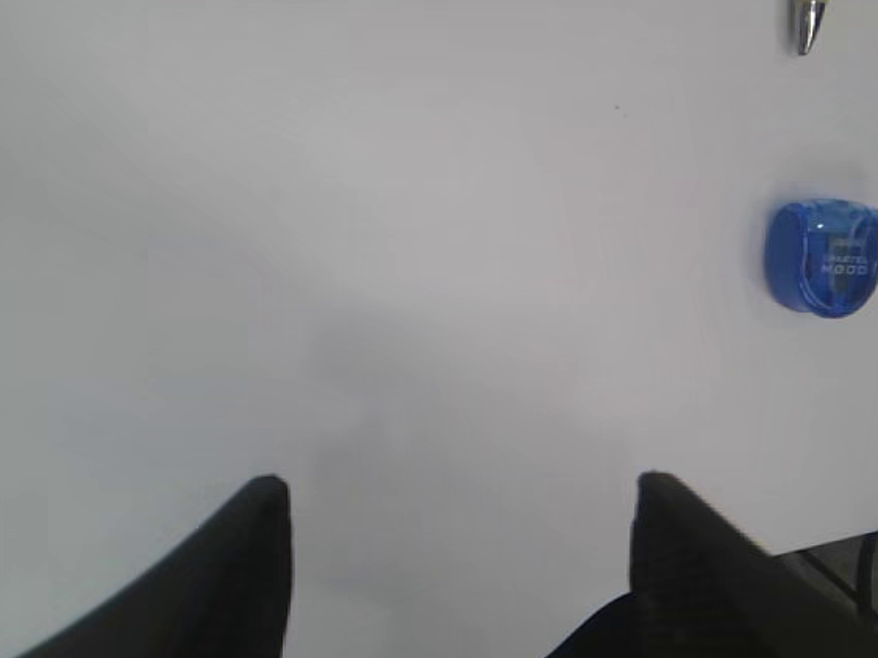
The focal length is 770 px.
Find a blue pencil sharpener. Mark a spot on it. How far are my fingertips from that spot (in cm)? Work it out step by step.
Where the fingertips would meet: pixel (463, 530), depth ≈ 12.0 cm
Blue pencil sharpener: pixel (825, 255), depth ≈ 25.8 cm
Forward = object depth - fingertip depth = 25.8 - 12.0 = 13.8 cm
Right of the fingertips ≈ 12.3 cm
Down from the fingertips ≈ -5.6 cm
Total distance = √(forward² + right² + down²) = √(13.8² + 12.3² + (-5.6)²) = 19.3 cm
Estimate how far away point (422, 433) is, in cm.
26.0
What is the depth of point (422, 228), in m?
0.25
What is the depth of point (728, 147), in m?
0.26
